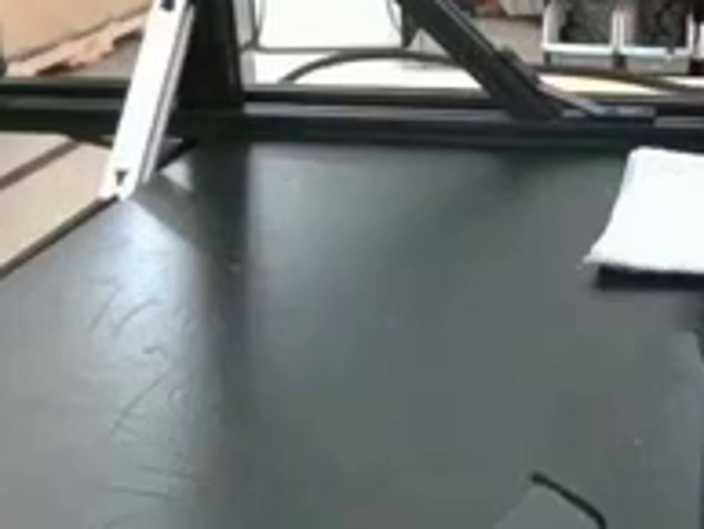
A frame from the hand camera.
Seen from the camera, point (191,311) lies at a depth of 57cm.
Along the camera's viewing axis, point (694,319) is 52cm out.
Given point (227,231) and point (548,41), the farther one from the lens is point (548,41).
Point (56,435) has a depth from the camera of 48cm.
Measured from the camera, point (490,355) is 51cm away.
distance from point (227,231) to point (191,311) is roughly 9cm
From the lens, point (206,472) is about 45cm away.
